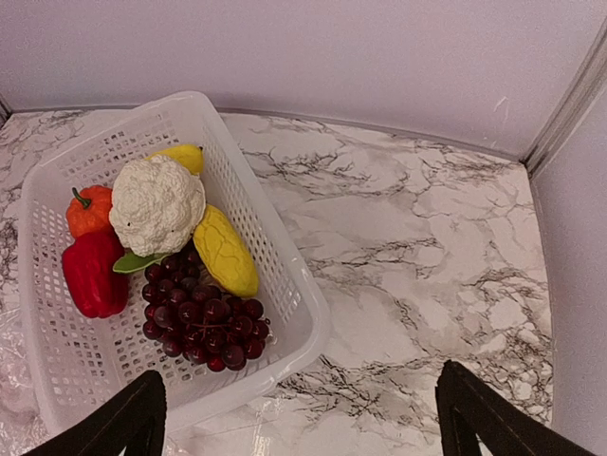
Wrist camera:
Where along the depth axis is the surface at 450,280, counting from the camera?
0.358 m.
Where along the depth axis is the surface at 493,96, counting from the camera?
0.397 m.
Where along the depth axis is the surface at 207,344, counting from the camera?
0.274 m.
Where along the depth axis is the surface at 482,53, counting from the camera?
0.349 m.
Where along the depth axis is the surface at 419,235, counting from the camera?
0.389 m.
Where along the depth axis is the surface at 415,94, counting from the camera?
0.437 m.
